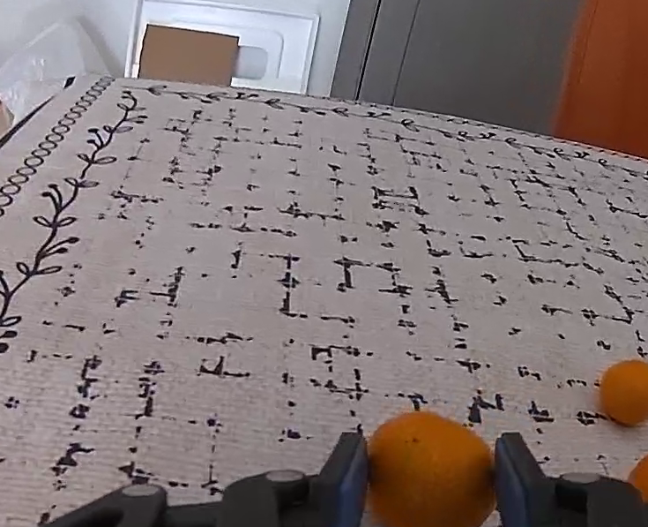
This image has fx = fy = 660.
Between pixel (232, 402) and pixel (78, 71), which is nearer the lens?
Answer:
Pixel (232, 402)
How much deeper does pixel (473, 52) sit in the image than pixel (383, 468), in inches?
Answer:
57.7 inches
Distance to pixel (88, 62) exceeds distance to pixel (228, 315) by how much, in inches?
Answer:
46.9 inches
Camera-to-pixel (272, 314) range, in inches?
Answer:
9.6 inches
